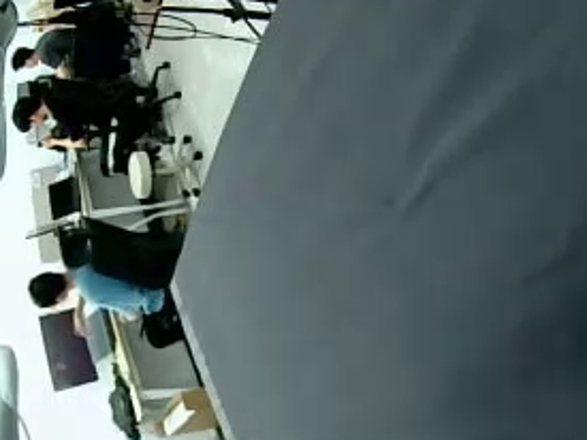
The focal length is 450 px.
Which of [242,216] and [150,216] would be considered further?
[150,216]

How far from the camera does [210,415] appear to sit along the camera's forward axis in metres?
2.616

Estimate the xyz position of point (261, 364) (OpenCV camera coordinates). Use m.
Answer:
(-0.059, 0.262, 0.794)

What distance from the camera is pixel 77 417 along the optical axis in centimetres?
281.9

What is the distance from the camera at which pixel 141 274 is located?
220.9 cm

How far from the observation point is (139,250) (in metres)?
2.240

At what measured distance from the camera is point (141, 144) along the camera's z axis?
3.521 metres

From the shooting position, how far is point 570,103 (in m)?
0.291

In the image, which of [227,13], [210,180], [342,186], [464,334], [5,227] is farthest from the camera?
[5,227]

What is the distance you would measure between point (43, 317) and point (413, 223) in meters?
3.348

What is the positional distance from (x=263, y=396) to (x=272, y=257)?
0.293 metres

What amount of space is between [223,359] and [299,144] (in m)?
0.570

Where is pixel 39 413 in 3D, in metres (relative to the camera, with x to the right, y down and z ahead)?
(-1.900, 1.304, 2.719)

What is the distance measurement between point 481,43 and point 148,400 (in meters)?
2.990

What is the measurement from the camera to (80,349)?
3019 mm

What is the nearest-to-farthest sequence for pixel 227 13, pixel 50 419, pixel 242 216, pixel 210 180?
pixel 242 216 → pixel 210 180 → pixel 227 13 → pixel 50 419

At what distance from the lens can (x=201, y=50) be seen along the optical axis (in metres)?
2.798

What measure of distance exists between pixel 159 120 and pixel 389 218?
3460mm

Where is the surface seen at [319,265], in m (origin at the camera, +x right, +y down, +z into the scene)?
(0.034, 0.061, 0.600)

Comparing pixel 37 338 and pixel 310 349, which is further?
pixel 37 338

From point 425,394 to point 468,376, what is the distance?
69 millimetres

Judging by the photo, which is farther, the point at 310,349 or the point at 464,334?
the point at 310,349

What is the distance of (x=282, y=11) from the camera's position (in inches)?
23.62
